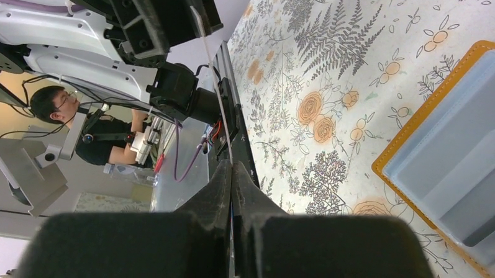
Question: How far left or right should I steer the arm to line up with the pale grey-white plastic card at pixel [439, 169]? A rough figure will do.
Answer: 12 centimetres to the right.

